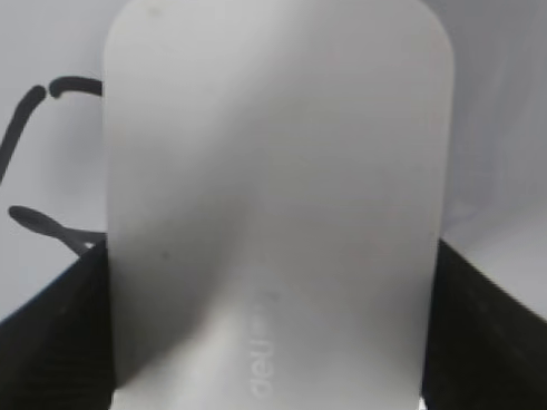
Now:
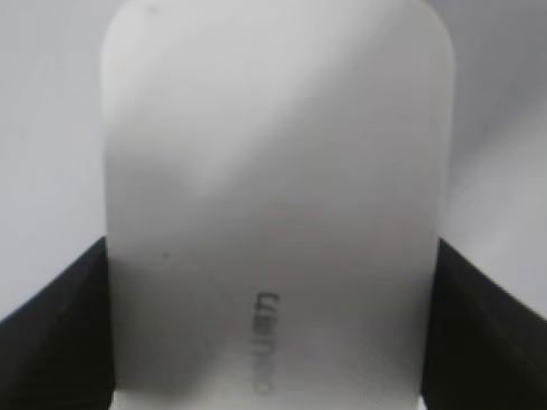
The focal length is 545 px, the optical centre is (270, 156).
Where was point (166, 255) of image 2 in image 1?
moved
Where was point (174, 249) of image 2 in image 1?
moved
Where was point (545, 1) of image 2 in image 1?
out of view
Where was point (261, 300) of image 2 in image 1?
moved
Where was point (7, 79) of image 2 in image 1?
out of view
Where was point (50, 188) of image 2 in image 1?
out of view
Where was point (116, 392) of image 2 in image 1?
moved
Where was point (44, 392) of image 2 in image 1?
on the gripper
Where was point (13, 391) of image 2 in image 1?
on the gripper
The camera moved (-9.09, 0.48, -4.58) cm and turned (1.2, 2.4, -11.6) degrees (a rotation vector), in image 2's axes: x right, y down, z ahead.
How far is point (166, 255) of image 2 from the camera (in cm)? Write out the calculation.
Match in image 1: it moved, so can't triangulate
Estimated depth ≈ 9.9 cm
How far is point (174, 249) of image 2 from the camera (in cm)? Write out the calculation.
Match in image 1: it moved, so can't triangulate
Estimated depth ≈ 9.9 cm
